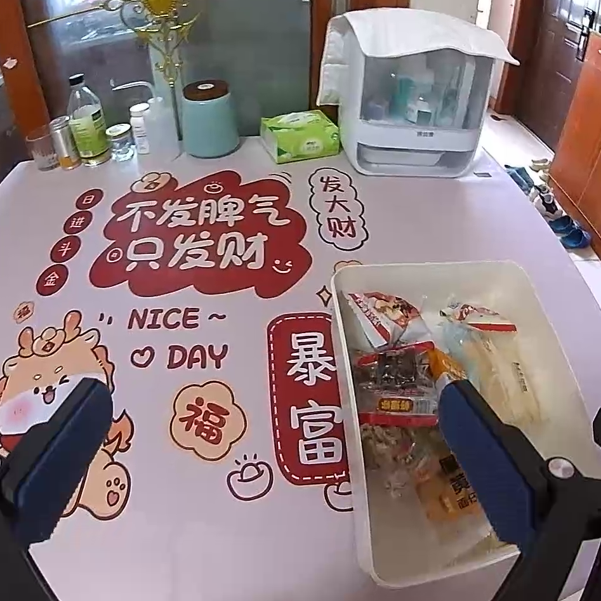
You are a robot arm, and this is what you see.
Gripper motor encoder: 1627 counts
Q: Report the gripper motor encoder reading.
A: 1627 counts
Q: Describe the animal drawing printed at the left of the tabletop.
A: It is a cartoon creature with antler-like horns, a winking face and pink cheeks.
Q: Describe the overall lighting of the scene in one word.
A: Bright
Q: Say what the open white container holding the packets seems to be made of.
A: It seems to be made of plastic.
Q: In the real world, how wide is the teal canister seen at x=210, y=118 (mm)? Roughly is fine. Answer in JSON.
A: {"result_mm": 105}
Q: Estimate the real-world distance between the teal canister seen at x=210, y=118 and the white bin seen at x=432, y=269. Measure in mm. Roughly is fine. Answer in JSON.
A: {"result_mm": 488}
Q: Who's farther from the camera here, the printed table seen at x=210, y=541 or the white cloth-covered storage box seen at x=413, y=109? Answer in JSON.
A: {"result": "white cloth-covered storage box"}
